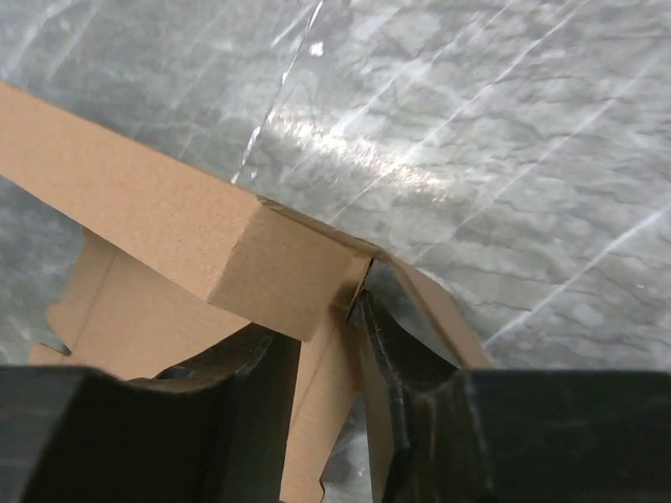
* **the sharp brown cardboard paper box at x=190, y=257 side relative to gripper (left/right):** left
